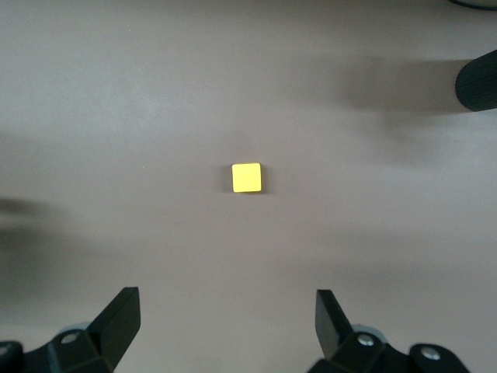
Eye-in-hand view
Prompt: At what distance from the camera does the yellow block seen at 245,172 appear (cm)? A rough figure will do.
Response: 53 centimeters

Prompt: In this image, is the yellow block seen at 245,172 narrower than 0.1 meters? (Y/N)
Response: Y

